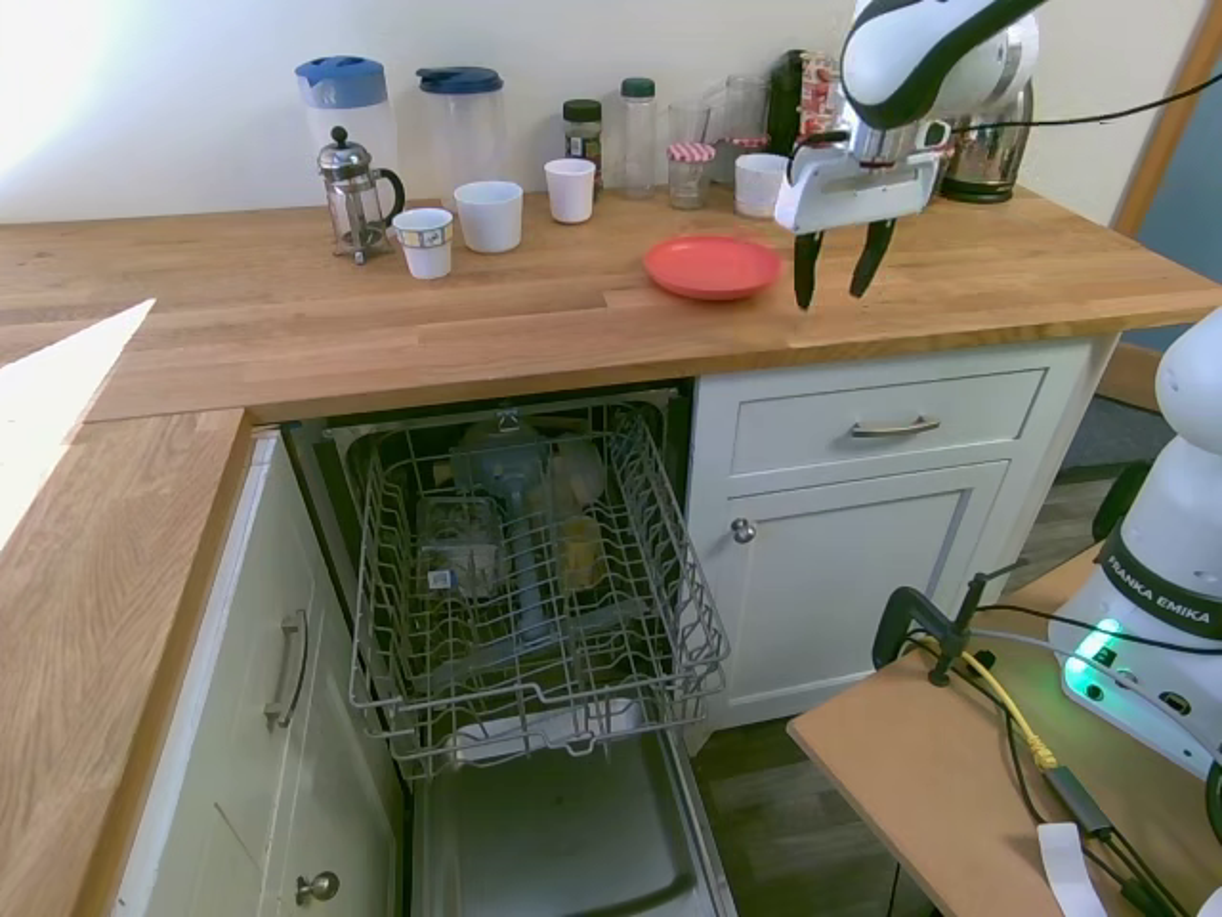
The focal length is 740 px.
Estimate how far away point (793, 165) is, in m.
0.732
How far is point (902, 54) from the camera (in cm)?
57.2
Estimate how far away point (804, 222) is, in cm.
76.2
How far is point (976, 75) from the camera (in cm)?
59.9
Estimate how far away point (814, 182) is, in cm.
73.8
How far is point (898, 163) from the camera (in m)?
0.776
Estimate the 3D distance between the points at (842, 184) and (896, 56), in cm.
19.0
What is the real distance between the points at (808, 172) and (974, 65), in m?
0.171
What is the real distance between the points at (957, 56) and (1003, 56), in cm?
8.5
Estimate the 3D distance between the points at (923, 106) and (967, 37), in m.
0.059
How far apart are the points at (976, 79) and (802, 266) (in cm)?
25.5
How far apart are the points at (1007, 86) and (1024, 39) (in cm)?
3.6
